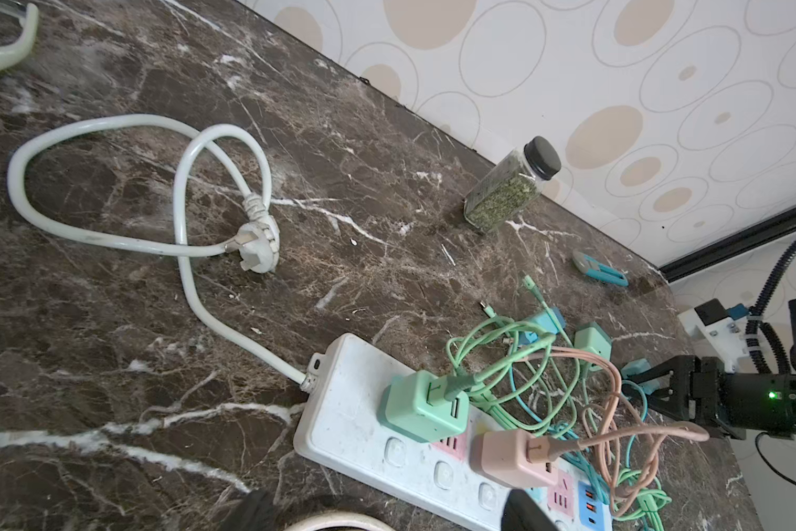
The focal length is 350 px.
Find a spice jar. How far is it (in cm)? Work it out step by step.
Position in the image: (504, 192)
Edges: (494, 167), (528, 203)
Apparent size = √((528 - 494)² + (203 - 167)²) = 50 px
True size ≈ 5.3 cm
Distance from the camera = focal length × true size / apparent size = 350 × 5.3 / 50 = 37.1 cm
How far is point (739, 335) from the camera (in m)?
0.408
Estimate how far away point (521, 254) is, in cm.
47.3
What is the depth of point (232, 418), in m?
0.217
